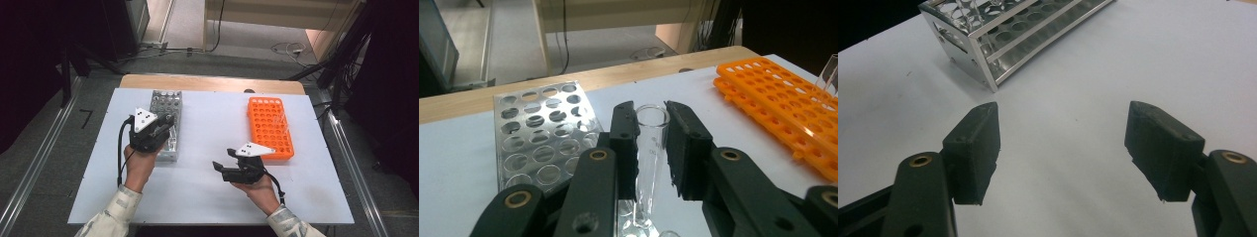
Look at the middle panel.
**What's the depth to the test tube at column 649, row 149? Report lengths in mm. No need to be exact. Leave out the unit.**
105

**What's the length of the vector from the test tube at column 649, row 149 to the steel rack at column 543, row 133? Report lengths in mm. No need to be exact. Leave out the unit.**
149

**What depth does the camera see the steel rack at column 543, row 133 at? Report lengths in mm. No need to be exact. Leave out the unit.**
222

